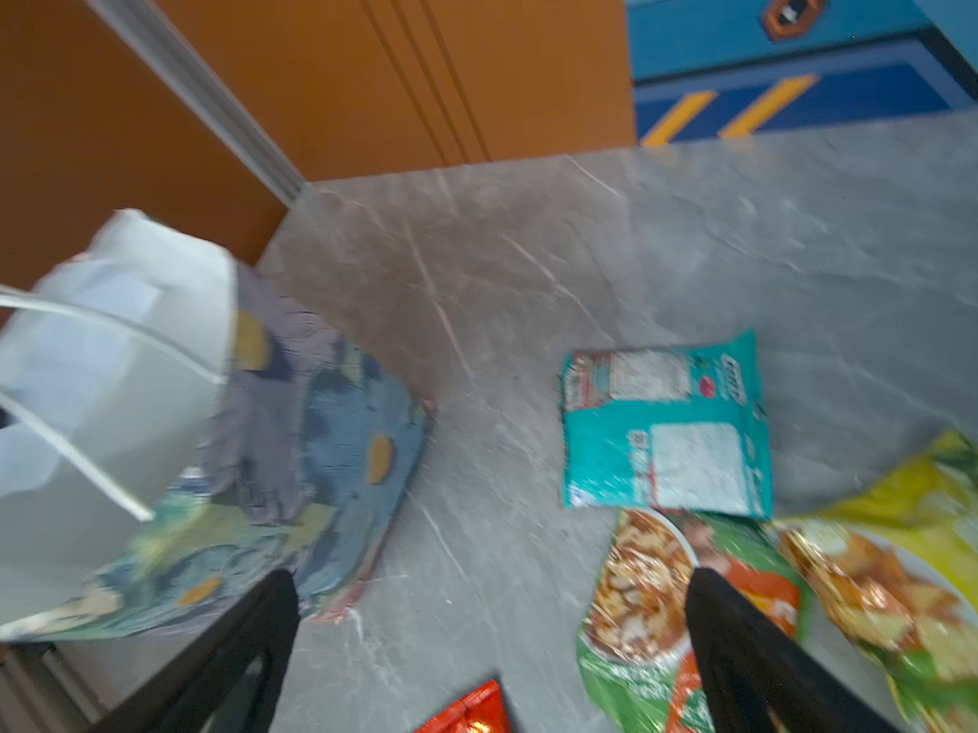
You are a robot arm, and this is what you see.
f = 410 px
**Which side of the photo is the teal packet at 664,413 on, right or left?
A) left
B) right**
B

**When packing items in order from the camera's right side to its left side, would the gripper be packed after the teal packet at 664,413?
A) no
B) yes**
B

